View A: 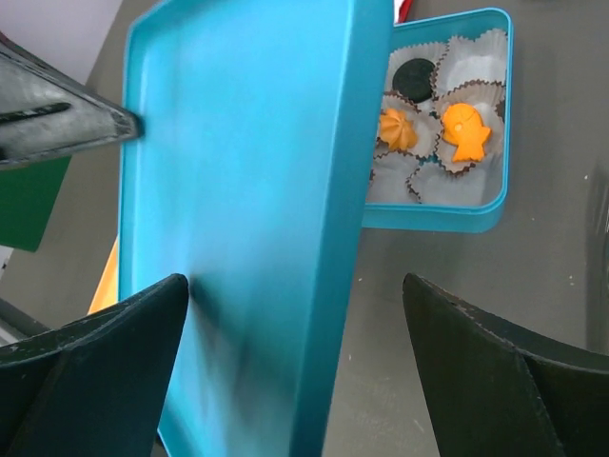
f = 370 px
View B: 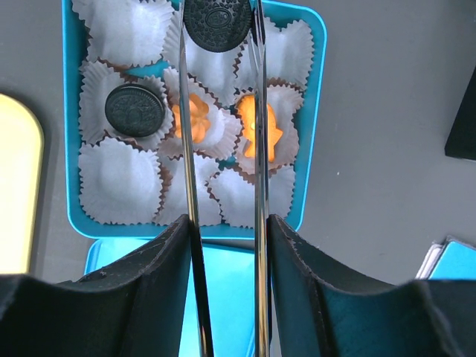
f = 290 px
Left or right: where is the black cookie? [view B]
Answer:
left
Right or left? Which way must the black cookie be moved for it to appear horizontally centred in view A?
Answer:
left
